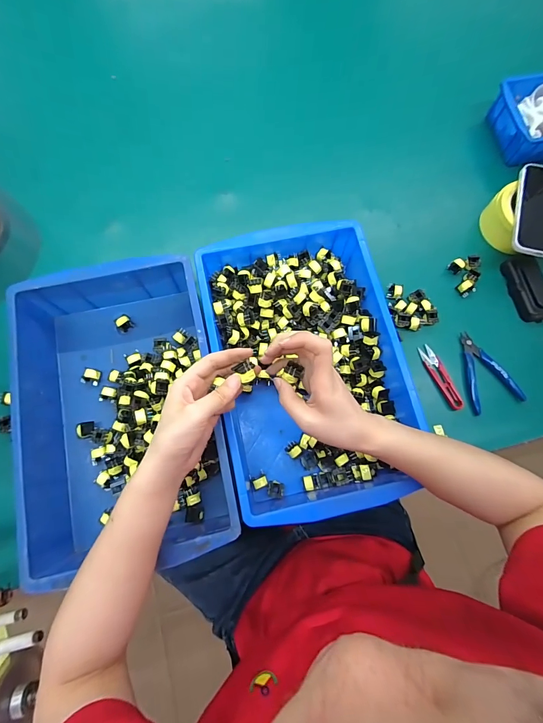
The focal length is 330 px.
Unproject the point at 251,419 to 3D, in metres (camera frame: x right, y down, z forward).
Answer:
(-0.029, 0.082, 0.471)

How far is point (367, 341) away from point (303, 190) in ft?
1.392

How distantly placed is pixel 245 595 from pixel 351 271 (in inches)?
21.08

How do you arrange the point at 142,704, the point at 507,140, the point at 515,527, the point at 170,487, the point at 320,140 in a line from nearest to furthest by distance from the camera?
the point at 170,487 < the point at 515,527 < the point at 507,140 < the point at 320,140 < the point at 142,704

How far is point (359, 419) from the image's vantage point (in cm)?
32.5

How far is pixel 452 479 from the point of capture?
1.127ft

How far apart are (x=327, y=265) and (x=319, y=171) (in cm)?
31.6

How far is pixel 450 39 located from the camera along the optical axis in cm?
61.8

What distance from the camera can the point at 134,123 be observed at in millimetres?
645

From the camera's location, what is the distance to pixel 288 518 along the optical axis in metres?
0.363

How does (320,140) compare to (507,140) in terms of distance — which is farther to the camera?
(320,140)

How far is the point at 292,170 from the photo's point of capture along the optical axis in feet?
2.282

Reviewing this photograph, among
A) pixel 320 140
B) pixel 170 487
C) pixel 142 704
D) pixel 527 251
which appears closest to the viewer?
pixel 170 487

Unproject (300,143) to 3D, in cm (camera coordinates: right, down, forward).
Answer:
(5.8, -44.3, 67.7)

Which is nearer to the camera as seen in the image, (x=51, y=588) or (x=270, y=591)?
(x=51, y=588)

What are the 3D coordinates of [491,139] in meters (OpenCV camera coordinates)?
(0.378, -0.383, 0.573)

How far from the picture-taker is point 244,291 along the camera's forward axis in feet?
1.500

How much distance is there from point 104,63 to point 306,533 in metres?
0.924

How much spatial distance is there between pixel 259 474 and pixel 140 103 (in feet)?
2.350

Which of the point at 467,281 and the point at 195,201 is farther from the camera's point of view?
the point at 195,201

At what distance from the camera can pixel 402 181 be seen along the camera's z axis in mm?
606

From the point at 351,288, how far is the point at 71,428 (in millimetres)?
434

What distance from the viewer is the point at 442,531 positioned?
58.2 centimetres
